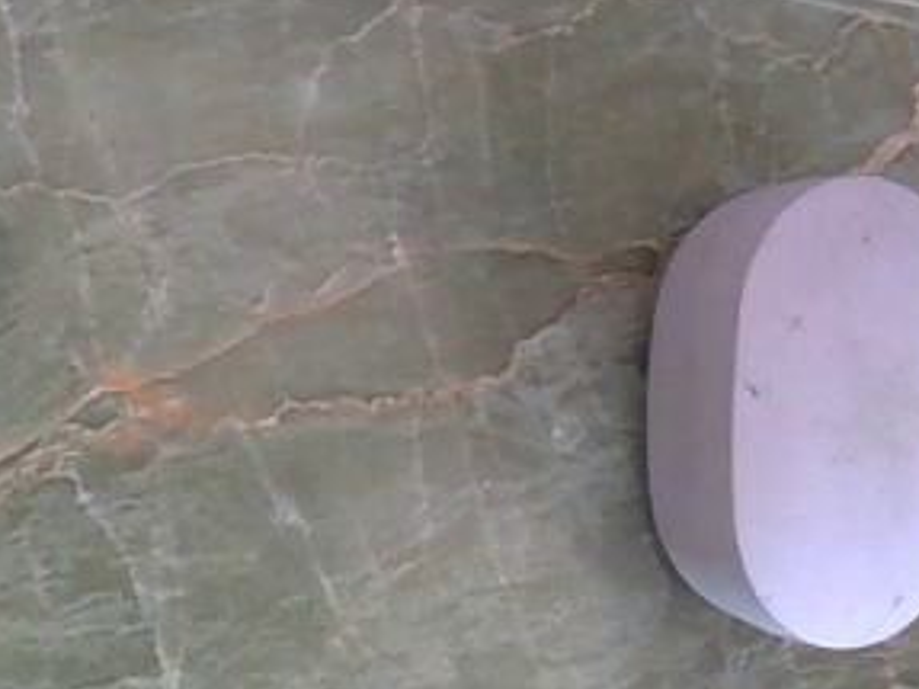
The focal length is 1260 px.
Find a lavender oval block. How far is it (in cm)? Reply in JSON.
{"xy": [818, 306], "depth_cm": 15.1}
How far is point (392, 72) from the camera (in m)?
0.152
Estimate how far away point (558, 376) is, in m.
0.164
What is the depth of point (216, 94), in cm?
14.3
